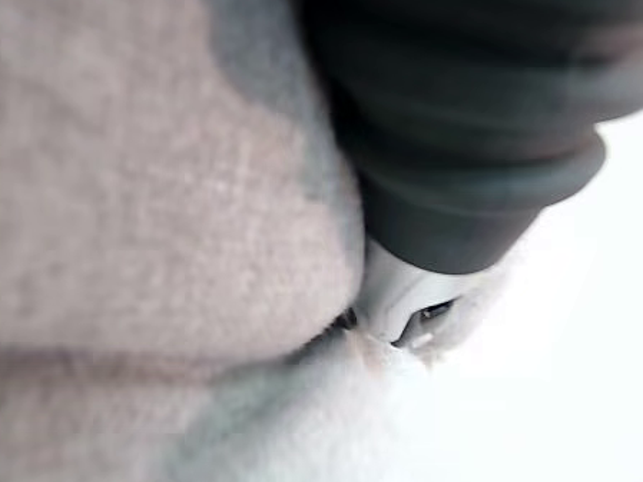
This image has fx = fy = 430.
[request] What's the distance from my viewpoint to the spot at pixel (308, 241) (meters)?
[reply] 0.074
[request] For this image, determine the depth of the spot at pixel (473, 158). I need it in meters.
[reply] 0.064
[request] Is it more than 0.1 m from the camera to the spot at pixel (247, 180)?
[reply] No.
